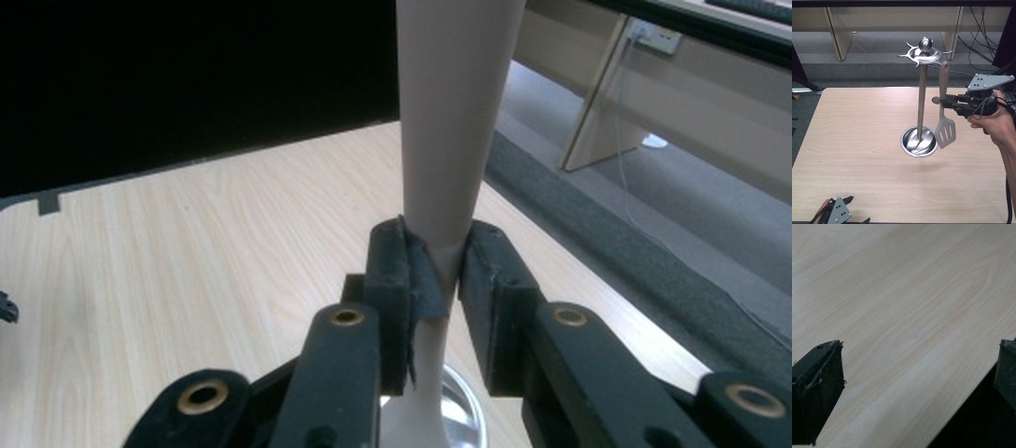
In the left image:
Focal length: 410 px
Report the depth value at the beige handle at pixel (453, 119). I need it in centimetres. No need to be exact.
7 centimetres
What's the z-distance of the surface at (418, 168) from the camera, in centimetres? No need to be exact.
8 centimetres
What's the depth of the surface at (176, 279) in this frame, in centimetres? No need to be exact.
43 centimetres
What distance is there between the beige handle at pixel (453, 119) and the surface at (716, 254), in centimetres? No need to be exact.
192 centimetres
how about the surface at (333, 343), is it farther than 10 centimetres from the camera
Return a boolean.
false
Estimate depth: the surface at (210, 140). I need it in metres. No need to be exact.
0.61 metres
